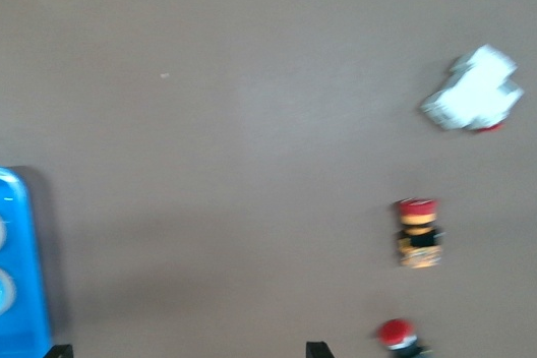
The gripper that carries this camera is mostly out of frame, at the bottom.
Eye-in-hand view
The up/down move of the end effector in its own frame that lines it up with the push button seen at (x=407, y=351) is 15cm down.
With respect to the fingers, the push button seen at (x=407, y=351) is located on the right.
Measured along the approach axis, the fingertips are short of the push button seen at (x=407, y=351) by 29cm.
